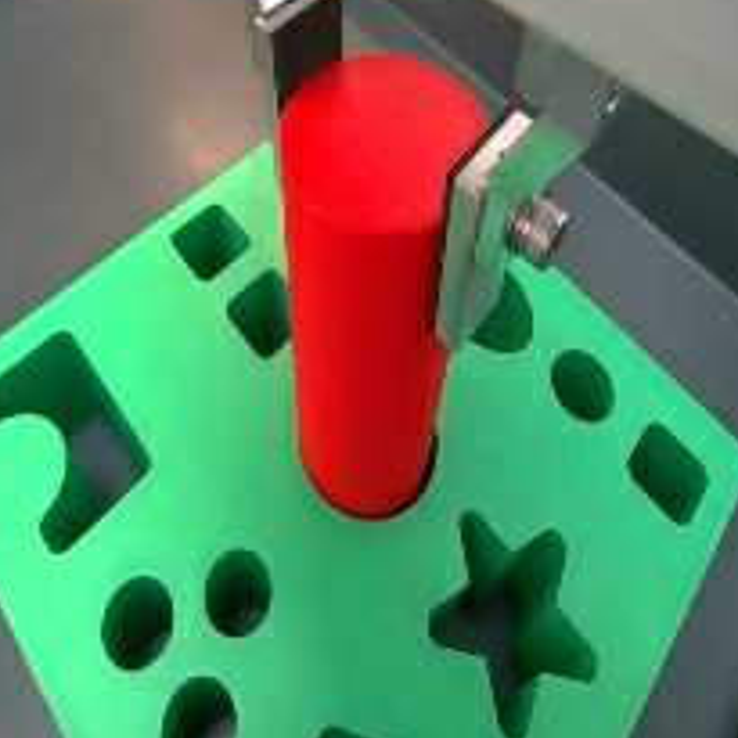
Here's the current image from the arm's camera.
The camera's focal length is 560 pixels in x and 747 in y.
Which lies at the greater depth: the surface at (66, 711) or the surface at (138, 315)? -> The surface at (138, 315).
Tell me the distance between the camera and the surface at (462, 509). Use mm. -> ~200 mm.
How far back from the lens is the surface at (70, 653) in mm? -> ~165 mm.
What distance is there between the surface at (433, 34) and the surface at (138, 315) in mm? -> ~284 mm.
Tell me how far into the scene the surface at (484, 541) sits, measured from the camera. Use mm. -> ~206 mm.
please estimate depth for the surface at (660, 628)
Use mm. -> ~191 mm.
